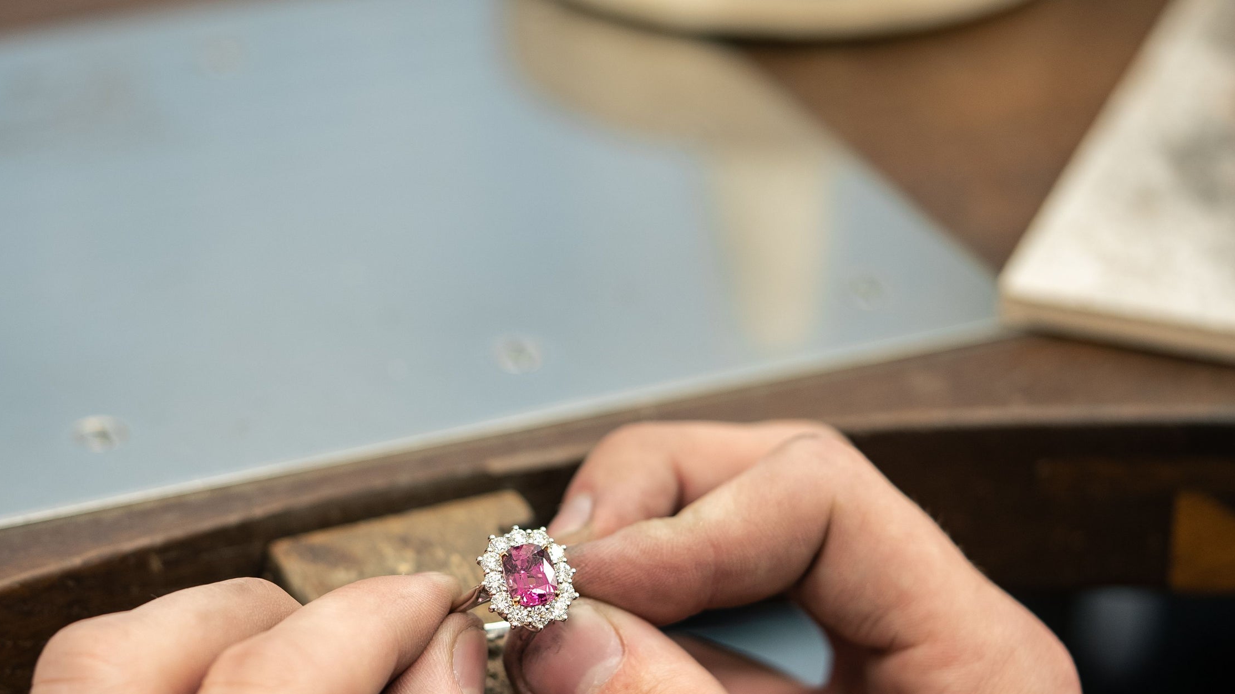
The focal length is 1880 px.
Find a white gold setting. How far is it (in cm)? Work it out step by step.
Location: (503, 587)
Opposite edges: (496, 536), (553, 619)
Size in pixels = sqrt((553 - 496)^2 + (619 - 536)^2) = 101 px
Real size ≈ 1.6 cm
Distance = focal length * real size / size in pixels = 1880 * 1.6 / 101 = 29.8 cm
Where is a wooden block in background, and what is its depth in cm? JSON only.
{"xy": [453, 557], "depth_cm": 32.0}
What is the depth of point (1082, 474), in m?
0.360
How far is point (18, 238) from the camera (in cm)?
41.0
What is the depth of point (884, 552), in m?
0.312
